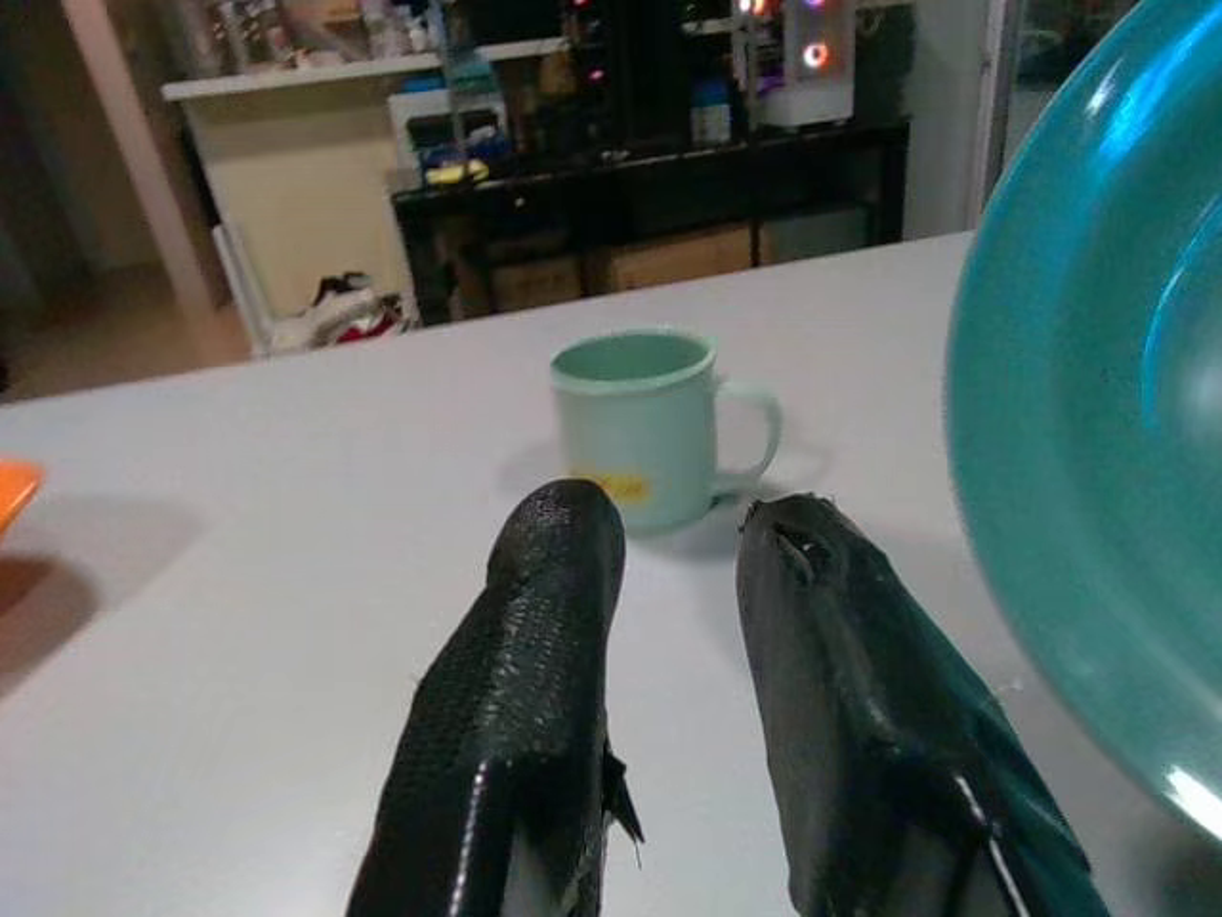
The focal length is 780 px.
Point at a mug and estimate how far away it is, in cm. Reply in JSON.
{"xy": [644, 430], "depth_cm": 35.6}
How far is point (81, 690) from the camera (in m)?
0.320
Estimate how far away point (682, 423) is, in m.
0.358
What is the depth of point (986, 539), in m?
0.185
